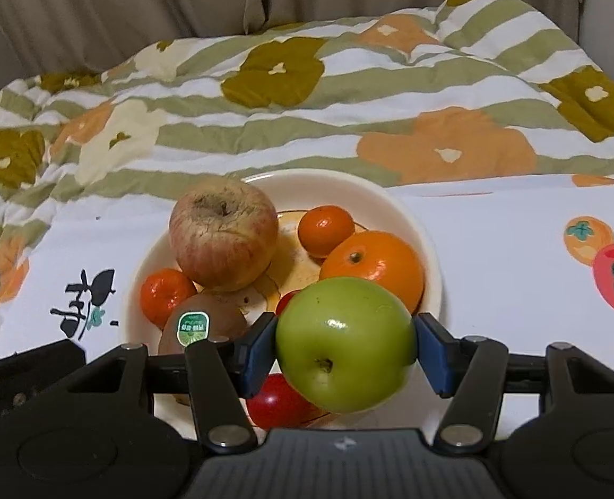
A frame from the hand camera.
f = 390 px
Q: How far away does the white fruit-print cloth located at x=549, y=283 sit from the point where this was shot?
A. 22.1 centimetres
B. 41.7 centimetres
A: A.
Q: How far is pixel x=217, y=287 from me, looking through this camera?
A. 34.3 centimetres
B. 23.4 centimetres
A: B.
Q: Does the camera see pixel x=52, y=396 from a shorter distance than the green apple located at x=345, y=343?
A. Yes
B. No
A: A.
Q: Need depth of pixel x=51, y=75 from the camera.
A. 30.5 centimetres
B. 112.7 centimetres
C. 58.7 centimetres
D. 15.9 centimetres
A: B.
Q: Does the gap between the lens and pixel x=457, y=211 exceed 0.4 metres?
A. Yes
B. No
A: B.
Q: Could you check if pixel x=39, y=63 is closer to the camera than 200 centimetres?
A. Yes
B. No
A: A.
